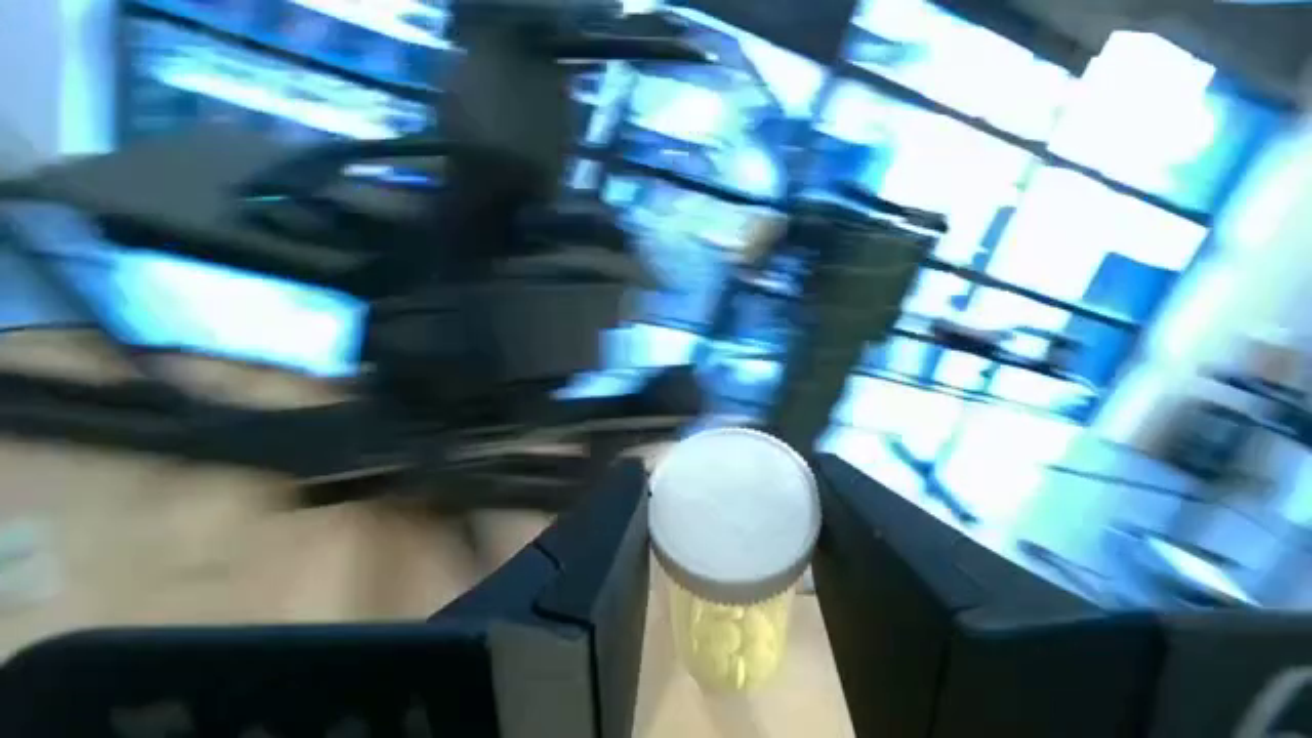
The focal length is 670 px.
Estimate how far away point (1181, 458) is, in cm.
400.3
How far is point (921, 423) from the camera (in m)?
3.616
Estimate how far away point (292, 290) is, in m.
0.845
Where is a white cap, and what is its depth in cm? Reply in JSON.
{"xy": [734, 501], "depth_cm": 9.8}
